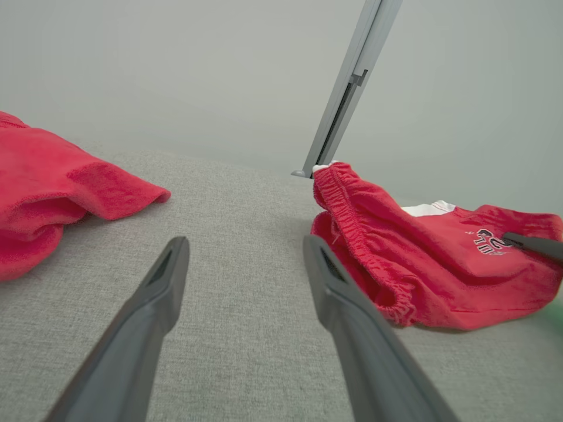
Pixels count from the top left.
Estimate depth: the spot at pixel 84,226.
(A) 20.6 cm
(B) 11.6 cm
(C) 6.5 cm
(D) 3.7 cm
(A)

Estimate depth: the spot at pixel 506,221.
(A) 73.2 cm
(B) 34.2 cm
(B)

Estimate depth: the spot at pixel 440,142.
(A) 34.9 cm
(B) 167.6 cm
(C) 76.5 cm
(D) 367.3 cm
(C)

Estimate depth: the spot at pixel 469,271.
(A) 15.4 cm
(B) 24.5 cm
(B)

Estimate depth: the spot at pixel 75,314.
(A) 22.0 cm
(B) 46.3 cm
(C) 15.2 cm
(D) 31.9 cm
(C)

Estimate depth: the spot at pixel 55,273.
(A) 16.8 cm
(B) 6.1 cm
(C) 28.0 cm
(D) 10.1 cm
(A)

